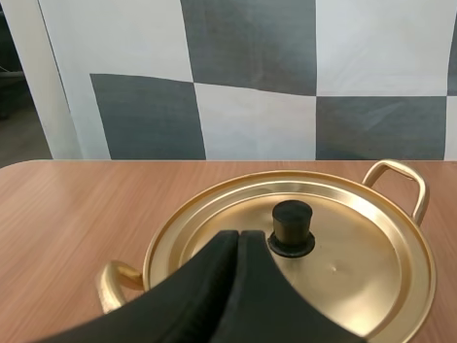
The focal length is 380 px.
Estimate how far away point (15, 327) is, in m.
0.264
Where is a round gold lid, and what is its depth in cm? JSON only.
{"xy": [367, 274], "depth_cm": 21.6}
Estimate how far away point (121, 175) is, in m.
0.441
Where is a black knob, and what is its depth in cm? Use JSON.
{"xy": [291, 240], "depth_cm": 22.6}
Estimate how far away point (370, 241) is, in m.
0.242
